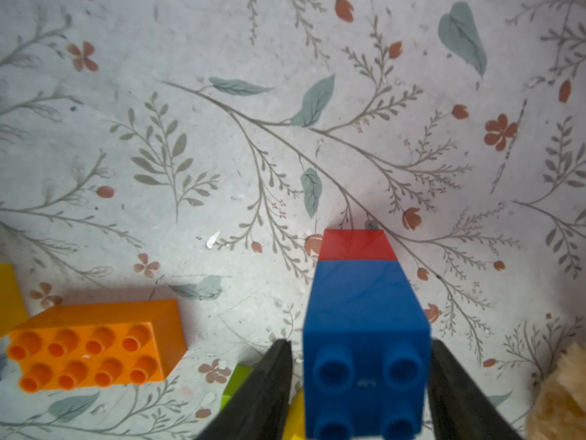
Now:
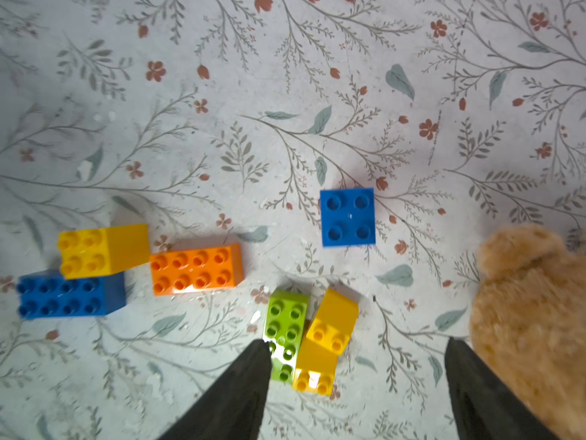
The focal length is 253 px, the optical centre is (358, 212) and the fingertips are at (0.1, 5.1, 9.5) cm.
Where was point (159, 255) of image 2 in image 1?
[28, 331]
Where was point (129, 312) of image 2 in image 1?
[7, 389]
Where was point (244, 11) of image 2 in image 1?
out of view
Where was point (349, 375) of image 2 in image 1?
out of view
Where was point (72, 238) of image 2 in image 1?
out of view
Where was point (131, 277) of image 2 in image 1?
[2, 343]
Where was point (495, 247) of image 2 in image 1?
out of view
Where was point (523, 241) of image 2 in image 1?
out of view
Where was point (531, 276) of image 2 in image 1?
out of view
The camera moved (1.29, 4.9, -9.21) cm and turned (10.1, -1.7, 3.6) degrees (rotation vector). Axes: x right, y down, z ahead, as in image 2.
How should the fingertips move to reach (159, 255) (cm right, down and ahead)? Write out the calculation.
Match in image 1: (28, 331)
Lens distortion: small
Without the rotation = (28, 331) rotated by (-10.1, 1.7, -3.6) degrees = (22, 408)
Parallax in y = 408 − 255 = 153 px
Pixels from centre = 408 − 212 = 196 px
Depth = (focal length × move down − pixels from centre × move ahead) / parallax = (253 × 4.9 − 196 × (-9.21)) / 153 = (1239.7 − (-1805.16)) / 153 = 3044.86 / 153 = 19.9 cm
Right of the camera ≈ -15.7 cm
Down from the camera ≈ 3.2 cm
From the fingertips = (right, down, depth) − fingertips = (-15.7, 3.2, 19.9) − (0.1, 5.1, 9.5) = (-15.8, -1.9, 10.4) cm
Would closing now pinch that exact spot? no
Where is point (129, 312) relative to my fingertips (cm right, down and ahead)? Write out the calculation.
Match in image 1: (7, 389)
Lens distortion: small
Without the rotation = (7, 389) rotated by (-10.1, 1.7, -3.6) degrees = (-12, 481)
Parallax in y = 481 − 312 = 169 px
Pixels from centre = 481 − 212 = 269 px
Depth = (focal length × move down − pixels from centre × move ahead) / parallax = (253 × 4.9 − 269 × (-9.21)) / 169 = (1239.7 − (-2477.49)) / 169 = 3717.19 / 169 = 22.0 cm
Right of the camera ≈ -20.0 cm
Down from the camera ≈ 8.1 cm
From the fingertips = (right, down, depth) − fingertips = (-20.0, 8.1, 22.0) − (0.1, 5.1, 9.5) = (-20.1, 3.0, 12.5) cm
Would closing now pinch that exact spot? no
